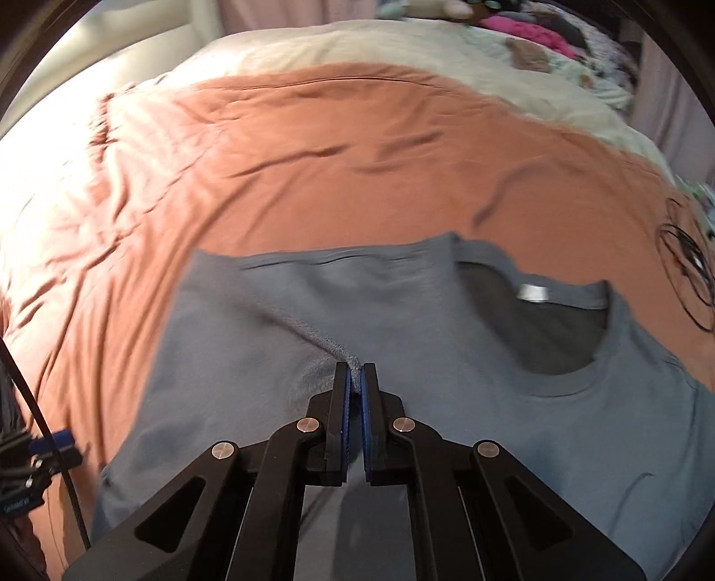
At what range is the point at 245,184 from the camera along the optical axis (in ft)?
1.016

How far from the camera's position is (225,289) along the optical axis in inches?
8.08

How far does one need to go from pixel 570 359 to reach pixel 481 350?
69 millimetres

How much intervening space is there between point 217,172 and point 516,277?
0.386 metres

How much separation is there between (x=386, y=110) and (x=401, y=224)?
229 millimetres

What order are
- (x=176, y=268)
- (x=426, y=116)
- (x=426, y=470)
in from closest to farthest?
(x=426, y=470)
(x=176, y=268)
(x=426, y=116)

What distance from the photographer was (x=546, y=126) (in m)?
0.349

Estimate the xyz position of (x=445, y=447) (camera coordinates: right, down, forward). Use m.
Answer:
(0.024, 0.039, 0.068)

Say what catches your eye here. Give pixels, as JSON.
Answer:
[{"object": "black cord", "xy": [688, 272]}]

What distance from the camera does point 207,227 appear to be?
0.274 metres

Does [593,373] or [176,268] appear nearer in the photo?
[593,373]

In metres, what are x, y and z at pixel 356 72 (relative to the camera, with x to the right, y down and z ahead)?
(0.001, -0.371, 0.343)

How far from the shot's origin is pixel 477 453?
0.063m

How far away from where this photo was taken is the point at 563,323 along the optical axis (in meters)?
0.162

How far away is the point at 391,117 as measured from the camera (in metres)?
0.341

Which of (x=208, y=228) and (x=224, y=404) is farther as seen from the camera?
(x=208, y=228)

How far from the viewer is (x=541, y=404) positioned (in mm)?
137

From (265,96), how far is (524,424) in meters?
0.555
